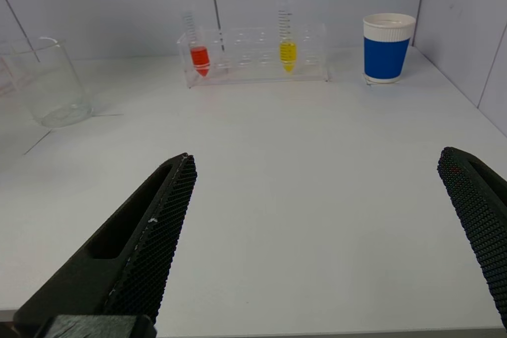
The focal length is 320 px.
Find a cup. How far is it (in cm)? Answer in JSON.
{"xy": [387, 27], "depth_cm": 45.8}
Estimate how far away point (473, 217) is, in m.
0.10
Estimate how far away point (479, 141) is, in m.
0.38
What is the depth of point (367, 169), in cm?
34.7
